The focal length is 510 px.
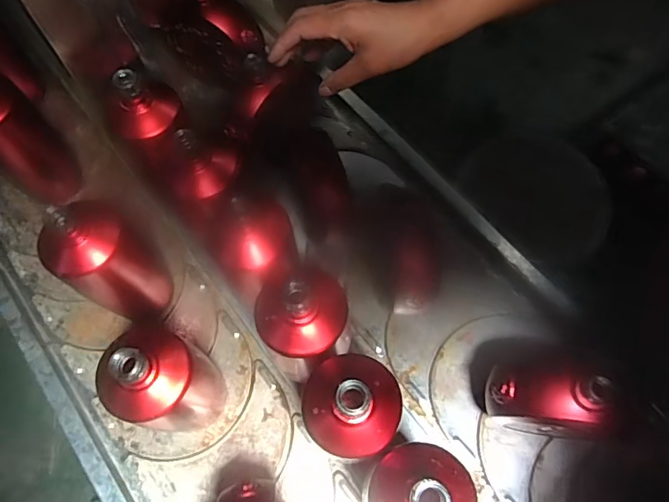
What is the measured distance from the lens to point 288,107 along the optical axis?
2.292 feet

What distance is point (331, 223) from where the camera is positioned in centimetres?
56.5

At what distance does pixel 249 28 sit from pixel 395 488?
575 mm

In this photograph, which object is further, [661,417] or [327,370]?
[661,417]

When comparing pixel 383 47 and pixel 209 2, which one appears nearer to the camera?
pixel 383 47

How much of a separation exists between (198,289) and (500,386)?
1.210 ft

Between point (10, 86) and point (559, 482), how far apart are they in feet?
2.711

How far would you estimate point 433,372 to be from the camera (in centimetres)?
59.2

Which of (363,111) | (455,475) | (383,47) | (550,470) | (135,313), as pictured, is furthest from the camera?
(363,111)

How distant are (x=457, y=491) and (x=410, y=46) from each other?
0.362 metres

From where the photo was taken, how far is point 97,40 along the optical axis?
0.511m

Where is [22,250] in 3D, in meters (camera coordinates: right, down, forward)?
(-0.400, 0.000, 0.649)

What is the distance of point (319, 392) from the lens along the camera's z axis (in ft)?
1.316

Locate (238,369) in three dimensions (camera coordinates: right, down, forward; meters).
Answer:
(-0.113, 0.139, 0.595)

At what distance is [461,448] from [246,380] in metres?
0.252

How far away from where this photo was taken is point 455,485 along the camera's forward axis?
0.372 meters

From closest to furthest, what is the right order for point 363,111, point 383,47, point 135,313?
point 383,47, point 135,313, point 363,111

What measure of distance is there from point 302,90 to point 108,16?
0.269 m

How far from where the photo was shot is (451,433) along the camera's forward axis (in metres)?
0.562

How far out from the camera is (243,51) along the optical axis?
66.2 cm

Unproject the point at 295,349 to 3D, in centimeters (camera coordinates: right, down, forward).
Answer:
(-3.2, 8.2, 41.8)

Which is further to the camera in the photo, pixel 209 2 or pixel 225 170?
pixel 209 2

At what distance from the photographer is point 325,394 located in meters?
0.400
